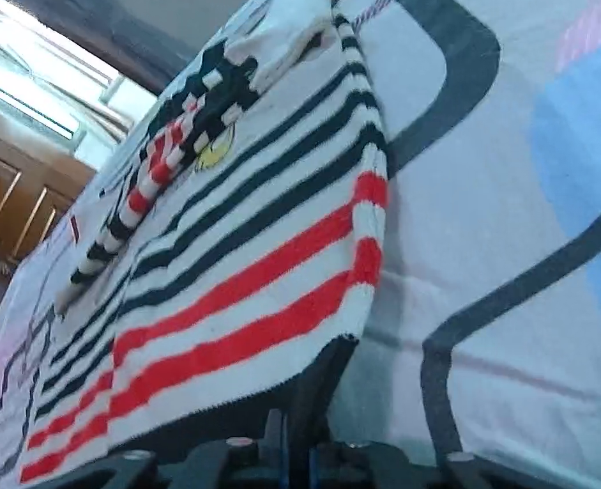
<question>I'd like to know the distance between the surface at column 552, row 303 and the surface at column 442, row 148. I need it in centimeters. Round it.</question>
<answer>9</answer>
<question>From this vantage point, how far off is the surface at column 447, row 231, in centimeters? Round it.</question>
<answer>17</answer>
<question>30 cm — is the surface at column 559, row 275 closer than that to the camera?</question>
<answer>yes</answer>
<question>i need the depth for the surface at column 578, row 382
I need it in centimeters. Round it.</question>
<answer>11</answer>
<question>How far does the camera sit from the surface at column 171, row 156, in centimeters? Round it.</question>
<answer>41</answer>
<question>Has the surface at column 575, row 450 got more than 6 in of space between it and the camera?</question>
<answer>no</answer>
